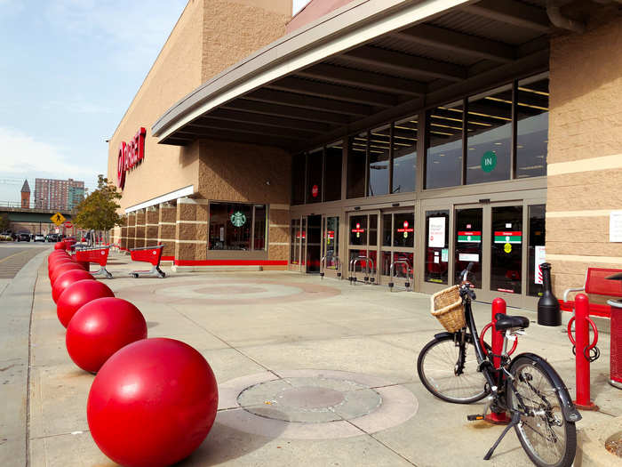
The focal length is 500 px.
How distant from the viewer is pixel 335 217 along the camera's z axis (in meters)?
19.4

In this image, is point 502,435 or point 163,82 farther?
point 163,82

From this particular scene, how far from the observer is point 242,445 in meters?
3.87

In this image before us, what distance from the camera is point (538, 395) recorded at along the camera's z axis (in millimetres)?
3641

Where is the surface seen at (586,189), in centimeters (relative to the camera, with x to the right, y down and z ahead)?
(519, -82, 937)

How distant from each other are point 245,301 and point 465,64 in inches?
326

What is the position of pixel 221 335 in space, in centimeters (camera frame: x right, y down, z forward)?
(-142, 163, 792)

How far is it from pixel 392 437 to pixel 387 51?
10403 millimetres

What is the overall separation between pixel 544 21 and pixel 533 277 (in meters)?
5.30

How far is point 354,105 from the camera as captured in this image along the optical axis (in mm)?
16578

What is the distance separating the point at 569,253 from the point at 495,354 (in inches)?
248

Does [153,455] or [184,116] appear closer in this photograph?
[153,455]

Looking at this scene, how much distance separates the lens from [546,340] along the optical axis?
808 centimetres

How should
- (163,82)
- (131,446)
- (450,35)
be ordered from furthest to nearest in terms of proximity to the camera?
(163,82)
(450,35)
(131,446)

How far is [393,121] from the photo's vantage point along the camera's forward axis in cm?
1599

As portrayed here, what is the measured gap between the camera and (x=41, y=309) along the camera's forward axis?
33.6 feet

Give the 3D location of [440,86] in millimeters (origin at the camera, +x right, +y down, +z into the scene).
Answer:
(3610, -4094, 13906)

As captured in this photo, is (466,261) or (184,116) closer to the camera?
(466,261)

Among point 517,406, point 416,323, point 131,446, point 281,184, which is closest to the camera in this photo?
point 131,446

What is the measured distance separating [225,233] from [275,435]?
18239 mm

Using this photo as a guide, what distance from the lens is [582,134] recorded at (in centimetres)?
950

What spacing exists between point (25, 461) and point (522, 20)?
10545 mm

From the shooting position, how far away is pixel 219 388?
5.27 m
